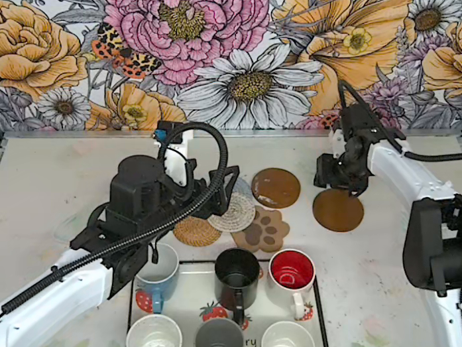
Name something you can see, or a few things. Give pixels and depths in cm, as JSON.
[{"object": "woven rattan round coaster", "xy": [194, 231], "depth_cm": 105.8}, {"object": "scratched brown round coaster", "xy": [275, 188], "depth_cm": 114.0}, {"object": "cork paw print coaster", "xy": [267, 231], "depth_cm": 105.9}, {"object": "blue mug white inside", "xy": [158, 281], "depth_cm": 86.8}, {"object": "black mug", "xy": [236, 271], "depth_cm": 93.5}, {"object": "white mug red inside", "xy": [290, 273], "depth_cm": 96.5}]
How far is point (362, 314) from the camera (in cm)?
94.1
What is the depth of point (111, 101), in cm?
121.9
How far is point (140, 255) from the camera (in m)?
0.638
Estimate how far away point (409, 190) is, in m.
0.748
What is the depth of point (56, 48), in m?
1.105
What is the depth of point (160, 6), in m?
1.033
